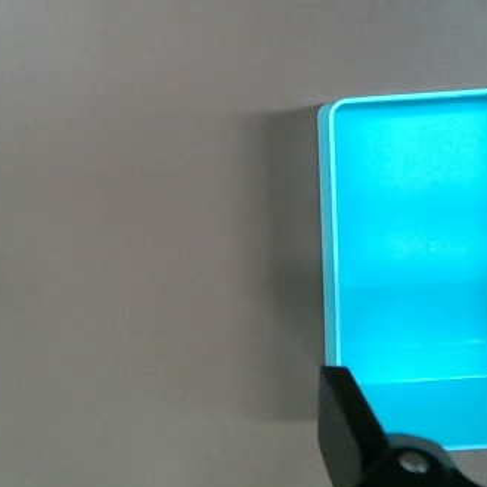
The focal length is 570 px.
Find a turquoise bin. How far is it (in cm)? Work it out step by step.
Pixel: (474, 202)
Opposite edges: (473, 91), (484, 448)
Span in pixels = sqrt((484 - 473)^2 + (448 - 91)^2) = 357 px
Actual span: about 32.4 cm
Depth = focal length * actual span / span in pixels = 570 * 32.4 / 357 = 51.7 cm
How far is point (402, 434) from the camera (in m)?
0.506
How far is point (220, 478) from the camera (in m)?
0.619
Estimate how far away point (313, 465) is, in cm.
61.4
